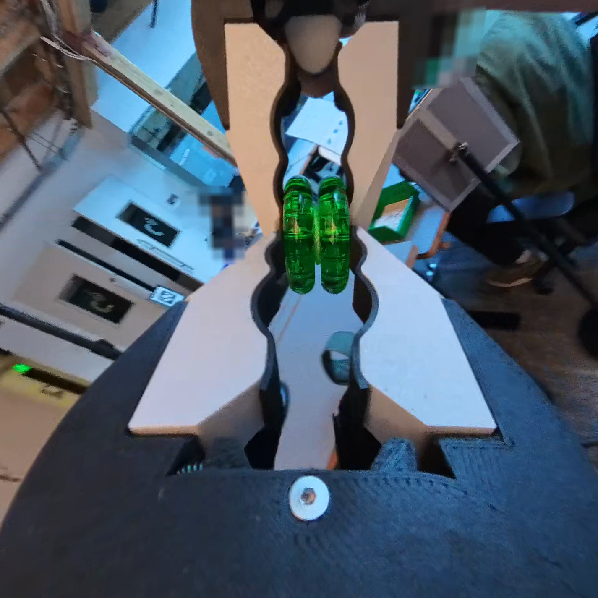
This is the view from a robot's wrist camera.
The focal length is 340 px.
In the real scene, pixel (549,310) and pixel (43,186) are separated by 5.654 m, point to point.
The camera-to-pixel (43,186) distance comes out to 4.549 m.
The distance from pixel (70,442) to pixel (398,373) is 0.064 m.
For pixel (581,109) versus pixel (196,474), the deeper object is pixel (581,109).
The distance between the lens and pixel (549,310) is 1.375 m.
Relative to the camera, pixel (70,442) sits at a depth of 0.067 m.
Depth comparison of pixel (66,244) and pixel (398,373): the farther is pixel (66,244).
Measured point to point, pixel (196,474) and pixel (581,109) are 1.199 m apart.
